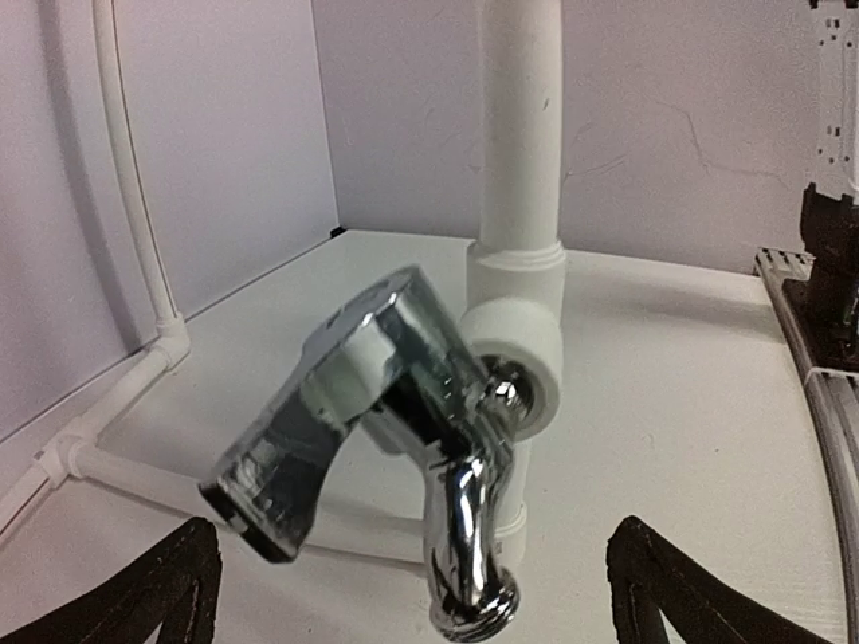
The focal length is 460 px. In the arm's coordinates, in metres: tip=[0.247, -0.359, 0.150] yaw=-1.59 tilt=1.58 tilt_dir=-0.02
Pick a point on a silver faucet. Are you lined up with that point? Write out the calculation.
Silver faucet: at (404, 389)
Where the gripper would land, going straight down: (419, 545)
Error right in the image ≈ 0.001 m
Error up in the image ≈ 0.009 m
Image right, in the arm's axes = (cos(yaw), sin(yaw)) = (cos(-1.59), sin(-1.59)) = (-0.019, -1.000)
Image up, in the arm's axes = (-sin(yaw), cos(yaw)) = (1.000, -0.019)
Move = error right · image right + error up · image up = 0.001 · (-0.019, -1.000) + 0.009 · (1.000, -0.019) = (0.009, -0.001) m
Target = tip + move = (0.247, -0.359) + (0.009, -0.001) = (0.256, -0.360) m
Length of the move = √(0.009² + (-0.001)²) = 0.009 m
Lined up (within 0.02 m)? 0.009 < 0.02, so yes
